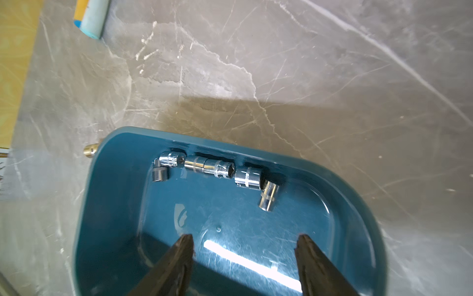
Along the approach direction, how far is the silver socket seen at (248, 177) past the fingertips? 7 cm
